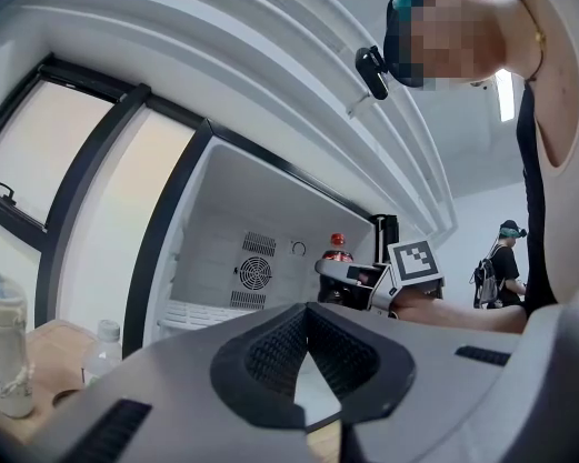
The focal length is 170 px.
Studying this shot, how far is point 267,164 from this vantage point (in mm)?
228

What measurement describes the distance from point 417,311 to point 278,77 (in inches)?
44.09

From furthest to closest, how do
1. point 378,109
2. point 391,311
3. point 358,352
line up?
point 378,109 > point 391,311 > point 358,352

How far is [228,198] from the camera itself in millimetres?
323

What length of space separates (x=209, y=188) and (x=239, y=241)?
15.3 cm

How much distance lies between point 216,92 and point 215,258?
2.615 ft

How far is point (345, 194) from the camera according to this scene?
1.354 metres

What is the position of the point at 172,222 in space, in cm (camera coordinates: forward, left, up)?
(15.8, 12.2, 0.7)

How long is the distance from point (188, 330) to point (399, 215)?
1.916 metres

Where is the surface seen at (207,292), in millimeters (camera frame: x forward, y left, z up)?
(338, 177, -133)

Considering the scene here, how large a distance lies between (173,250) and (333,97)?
1058mm

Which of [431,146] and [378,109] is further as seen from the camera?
[431,146]

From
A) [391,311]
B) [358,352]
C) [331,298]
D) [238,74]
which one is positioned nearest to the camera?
[358,352]

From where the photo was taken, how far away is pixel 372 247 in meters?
0.360

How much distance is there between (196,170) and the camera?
175 millimetres

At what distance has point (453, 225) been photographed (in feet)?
6.063

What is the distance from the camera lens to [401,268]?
0.657 feet

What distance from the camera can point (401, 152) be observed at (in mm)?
986

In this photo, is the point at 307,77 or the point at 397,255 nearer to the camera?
the point at 397,255

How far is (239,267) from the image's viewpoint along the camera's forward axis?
388 millimetres

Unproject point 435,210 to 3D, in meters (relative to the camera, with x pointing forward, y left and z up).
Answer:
(1.607, -1.754, 0.223)

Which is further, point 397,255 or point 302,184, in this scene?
point 302,184

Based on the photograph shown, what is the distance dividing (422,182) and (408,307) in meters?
1.565
